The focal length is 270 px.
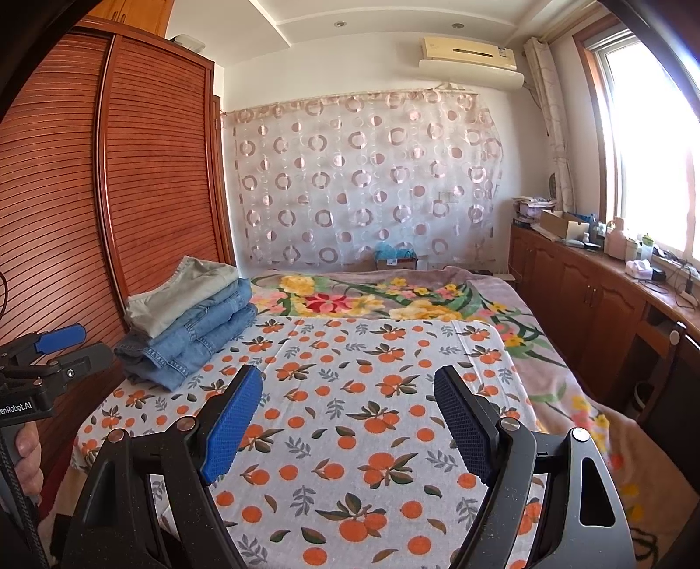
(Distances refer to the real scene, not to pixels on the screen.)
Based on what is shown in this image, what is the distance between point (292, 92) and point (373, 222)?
4.557 ft

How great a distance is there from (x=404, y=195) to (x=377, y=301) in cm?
126.5

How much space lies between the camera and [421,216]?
210.7cm

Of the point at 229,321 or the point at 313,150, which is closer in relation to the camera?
the point at 229,321

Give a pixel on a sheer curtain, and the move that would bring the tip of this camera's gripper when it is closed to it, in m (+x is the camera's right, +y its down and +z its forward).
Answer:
(363, 175), offset (0.133, -1.038, 1.902)

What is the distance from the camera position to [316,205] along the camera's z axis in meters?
2.158

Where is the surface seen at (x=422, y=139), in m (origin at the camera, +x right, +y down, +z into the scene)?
(0.605, -1.288, 1.845)

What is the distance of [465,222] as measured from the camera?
2.041m

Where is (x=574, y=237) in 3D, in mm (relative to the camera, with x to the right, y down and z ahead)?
(1491, -408, 1268)

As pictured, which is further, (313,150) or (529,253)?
(313,150)

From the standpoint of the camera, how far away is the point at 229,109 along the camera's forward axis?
6.087 ft

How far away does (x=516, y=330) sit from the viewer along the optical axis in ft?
2.945

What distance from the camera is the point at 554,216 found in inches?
54.03

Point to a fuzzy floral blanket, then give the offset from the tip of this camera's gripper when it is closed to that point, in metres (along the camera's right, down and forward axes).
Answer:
[394,298], offset (0.212, -0.041, 1.084)

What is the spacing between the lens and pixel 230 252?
56.86 inches

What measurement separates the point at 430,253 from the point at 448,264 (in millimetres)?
182

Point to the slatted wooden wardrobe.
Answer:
[57, 197]

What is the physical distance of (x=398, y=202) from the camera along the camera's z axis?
6.866ft

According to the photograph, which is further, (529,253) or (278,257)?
(278,257)

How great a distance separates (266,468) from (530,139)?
2.716 m
